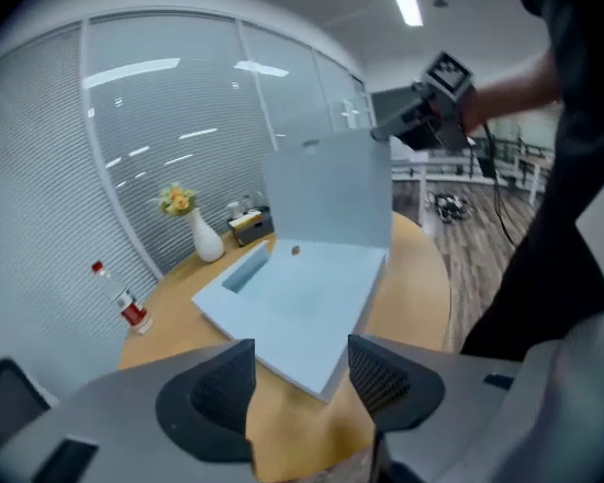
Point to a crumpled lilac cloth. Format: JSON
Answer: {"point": null}
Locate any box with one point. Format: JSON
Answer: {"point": [300, 295]}
